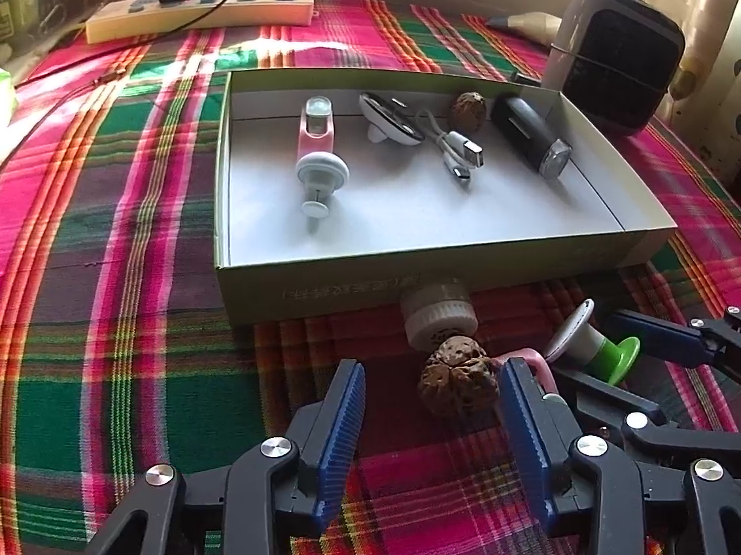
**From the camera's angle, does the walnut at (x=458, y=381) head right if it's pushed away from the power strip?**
yes

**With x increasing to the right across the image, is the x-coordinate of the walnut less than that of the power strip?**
no

